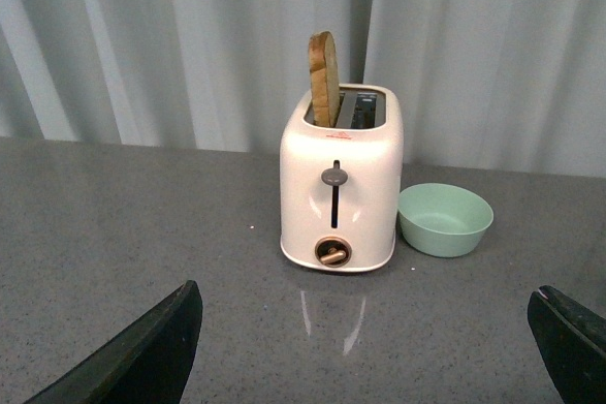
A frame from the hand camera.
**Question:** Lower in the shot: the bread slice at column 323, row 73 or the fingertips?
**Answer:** The fingertips.

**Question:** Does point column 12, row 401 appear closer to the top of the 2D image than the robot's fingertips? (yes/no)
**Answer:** No.

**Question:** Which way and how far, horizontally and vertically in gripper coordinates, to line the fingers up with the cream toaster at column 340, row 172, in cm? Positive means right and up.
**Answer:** 0.6, -8.7

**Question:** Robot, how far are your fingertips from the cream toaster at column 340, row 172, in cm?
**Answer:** 27.8

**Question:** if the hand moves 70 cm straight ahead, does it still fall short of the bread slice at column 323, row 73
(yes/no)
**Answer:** No.

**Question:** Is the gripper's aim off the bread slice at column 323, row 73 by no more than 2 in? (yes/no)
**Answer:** Yes.

